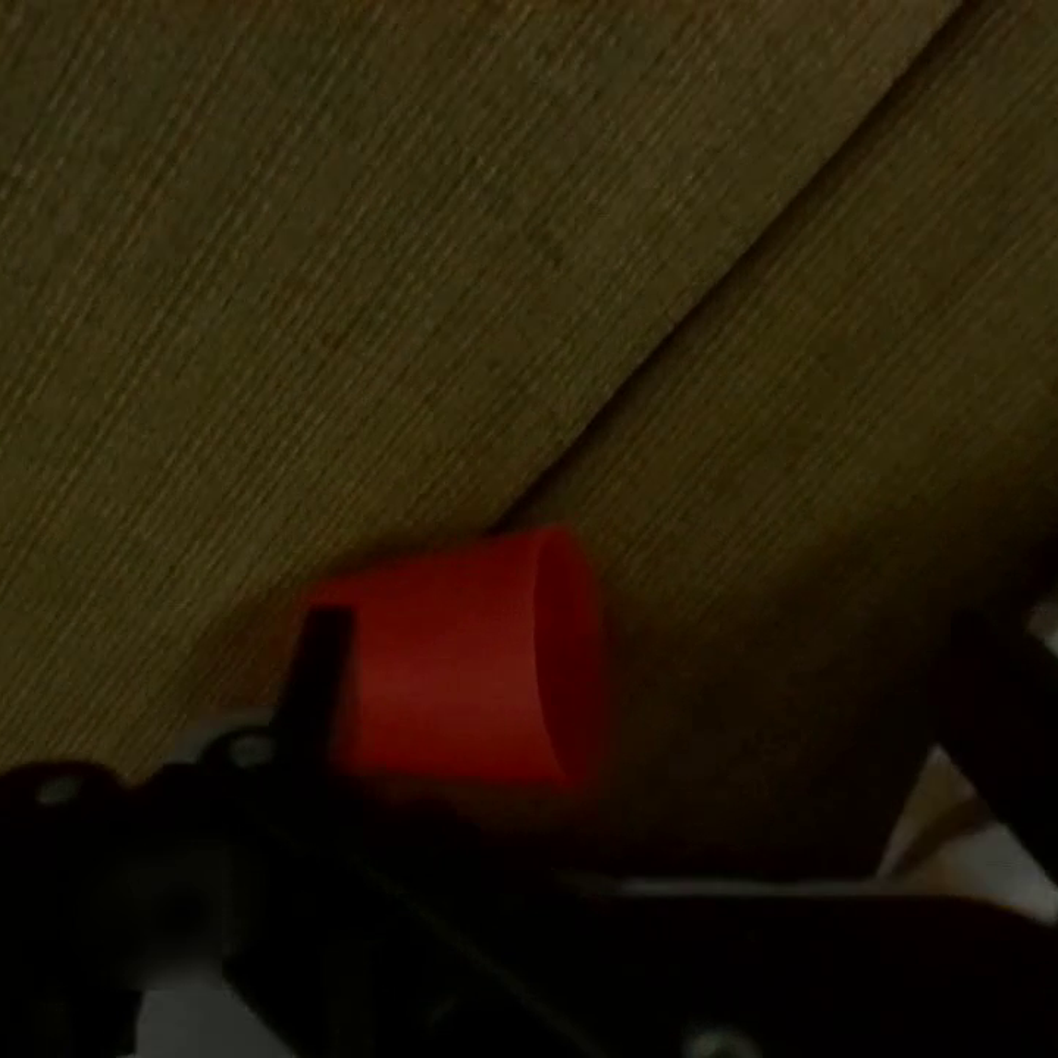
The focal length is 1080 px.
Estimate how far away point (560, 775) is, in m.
0.305
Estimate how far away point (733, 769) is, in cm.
37.2
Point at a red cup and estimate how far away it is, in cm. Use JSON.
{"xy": [475, 695], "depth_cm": 29.7}
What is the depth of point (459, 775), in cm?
31.7
